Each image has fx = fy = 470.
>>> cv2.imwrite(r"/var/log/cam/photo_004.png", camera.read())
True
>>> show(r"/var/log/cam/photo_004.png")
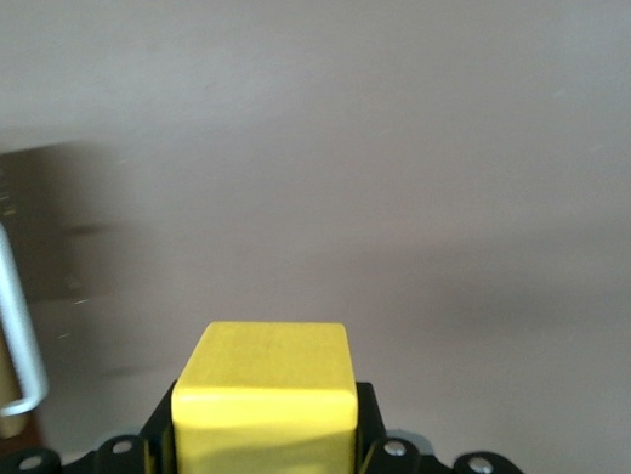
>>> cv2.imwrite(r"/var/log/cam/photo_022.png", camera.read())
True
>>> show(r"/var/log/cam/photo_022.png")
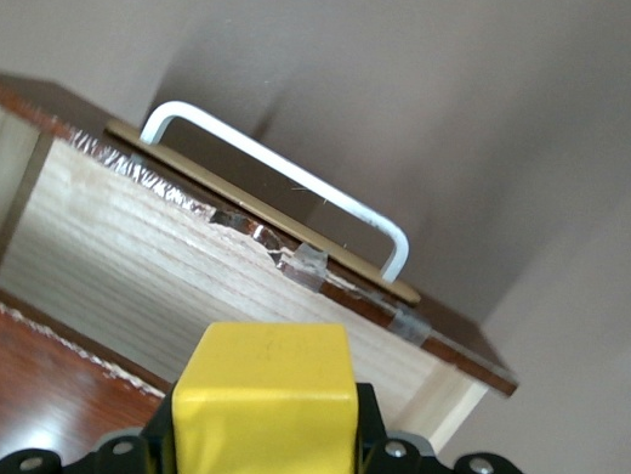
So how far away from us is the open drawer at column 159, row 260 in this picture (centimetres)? about 31.2 centimetres
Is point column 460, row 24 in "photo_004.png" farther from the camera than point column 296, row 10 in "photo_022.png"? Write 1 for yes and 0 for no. 1
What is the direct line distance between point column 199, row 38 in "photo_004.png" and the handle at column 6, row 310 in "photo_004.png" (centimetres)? about 30.5 centimetres
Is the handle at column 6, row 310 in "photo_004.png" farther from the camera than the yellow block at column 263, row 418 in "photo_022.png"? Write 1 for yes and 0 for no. 1
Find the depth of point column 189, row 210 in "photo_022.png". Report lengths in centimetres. about 23.3 centimetres
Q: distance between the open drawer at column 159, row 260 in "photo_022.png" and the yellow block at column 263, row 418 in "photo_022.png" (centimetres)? about 21.1 centimetres
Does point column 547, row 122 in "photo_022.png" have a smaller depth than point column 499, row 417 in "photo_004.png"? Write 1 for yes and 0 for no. 1
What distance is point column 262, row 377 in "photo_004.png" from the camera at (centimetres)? about 13.8 centimetres
